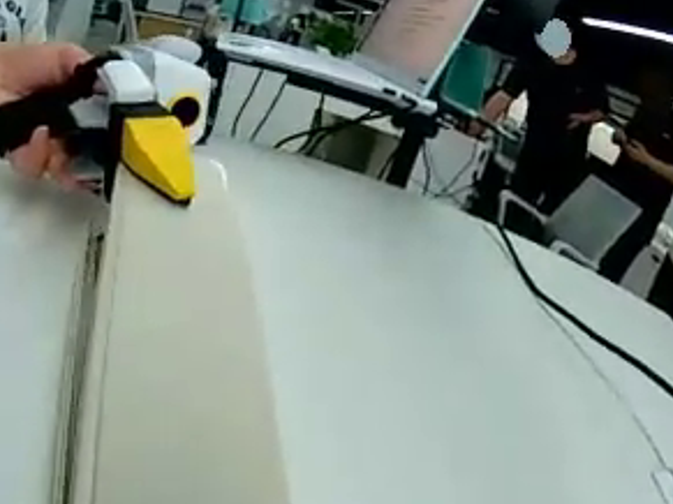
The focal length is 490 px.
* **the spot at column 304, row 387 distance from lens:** 22.1 cm
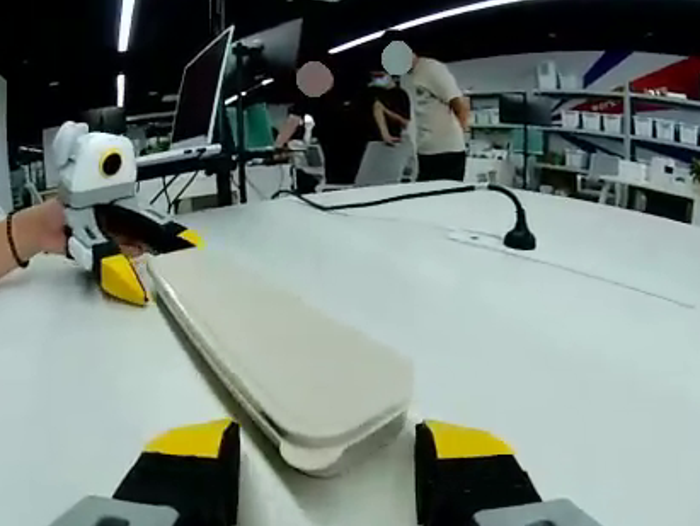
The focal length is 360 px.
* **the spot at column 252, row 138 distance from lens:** 177.1 cm
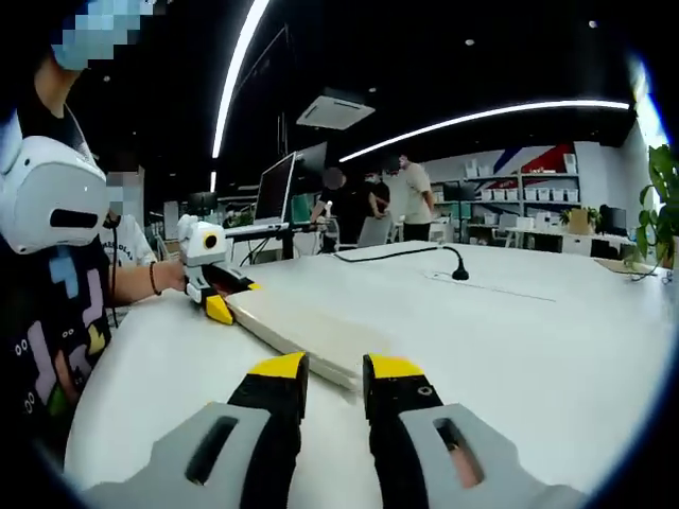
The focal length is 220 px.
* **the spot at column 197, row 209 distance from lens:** 353.0 cm
